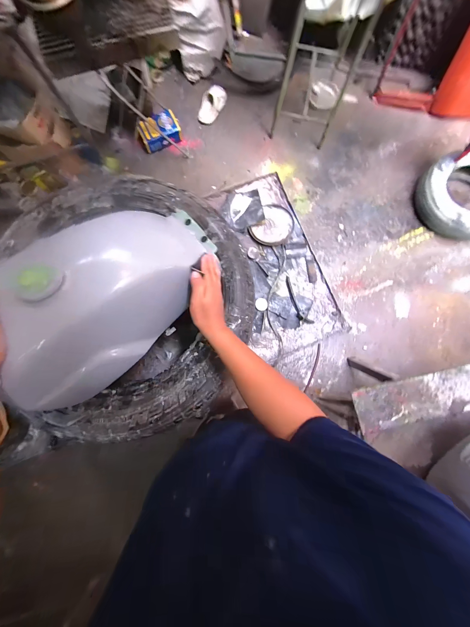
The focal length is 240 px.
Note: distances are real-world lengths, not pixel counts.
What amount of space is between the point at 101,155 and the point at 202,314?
168.9cm

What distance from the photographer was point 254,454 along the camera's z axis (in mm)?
348

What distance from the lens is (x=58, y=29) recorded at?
93.4 centimetres

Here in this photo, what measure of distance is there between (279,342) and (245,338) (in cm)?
23.5

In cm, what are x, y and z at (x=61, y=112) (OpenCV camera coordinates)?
(-96.8, -112.0, 134.4)

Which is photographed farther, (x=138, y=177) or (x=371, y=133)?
(x=371, y=133)

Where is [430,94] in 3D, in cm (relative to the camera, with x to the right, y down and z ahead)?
(133.7, -149.9, 165.3)

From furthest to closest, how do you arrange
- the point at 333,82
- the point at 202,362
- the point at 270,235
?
the point at 333,82, the point at 270,235, the point at 202,362

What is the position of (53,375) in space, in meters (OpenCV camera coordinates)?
(-0.321, 0.110, 0.426)

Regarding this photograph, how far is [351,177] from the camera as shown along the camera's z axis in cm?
162.0

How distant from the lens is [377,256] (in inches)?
63.47

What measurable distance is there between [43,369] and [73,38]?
134.0 cm

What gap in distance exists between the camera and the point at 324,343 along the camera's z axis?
1458mm

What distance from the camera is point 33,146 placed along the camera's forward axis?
1.389 metres

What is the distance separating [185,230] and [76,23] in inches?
44.30

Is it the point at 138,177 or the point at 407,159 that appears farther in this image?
the point at 407,159

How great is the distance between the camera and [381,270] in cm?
161.2

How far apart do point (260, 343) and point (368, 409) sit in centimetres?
57.7

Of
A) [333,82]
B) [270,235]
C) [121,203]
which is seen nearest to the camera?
[121,203]

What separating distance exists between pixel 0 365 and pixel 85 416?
0.235 meters

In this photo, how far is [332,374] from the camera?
4.669 feet

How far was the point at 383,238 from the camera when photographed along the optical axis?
161.9 cm
